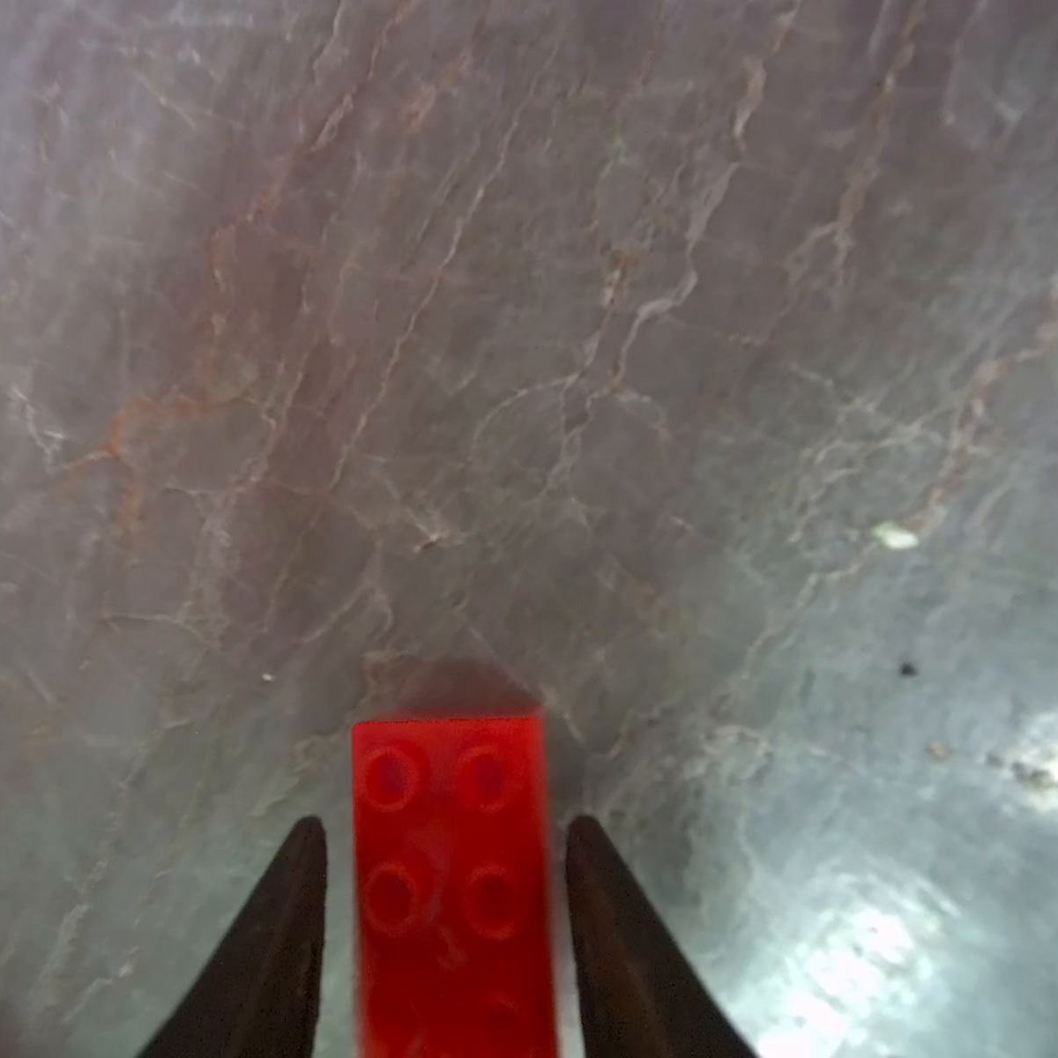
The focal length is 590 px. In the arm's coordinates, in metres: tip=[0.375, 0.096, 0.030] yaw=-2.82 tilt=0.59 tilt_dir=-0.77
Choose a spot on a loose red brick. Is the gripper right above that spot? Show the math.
Loose red brick: pixel (451, 880)
Going straight down, the gripper lands at: (450, 855)
Gap right in the picture ≈ 0.001 m
Gap up in the picture ≈ -0.003 m
Picture right, in the arm's axes = (cos(yaw), sin(yaw)) = (cos(-2.82), sin(-2.82)) = (-0.949, -0.316)
Picture up, in the arm's axes = (-sin(yaw), cos(yaw)) = (0.316, -0.949)
Move = gap right × picture right + gap up × picture up = 0.001 × (-0.949, -0.316) + (-0.003) × (0.316, -0.949) = (-0.002, 0.003) m
Target = tip + move = (0.375, 0.096) + (-0.002, 0.003) = (0.373, 0.099) m
Length of the move = √((-0.002)² + 0.003²) = 0.004 m
Lined up (within 0.02 m)? 0.004 < 0.02, so yes
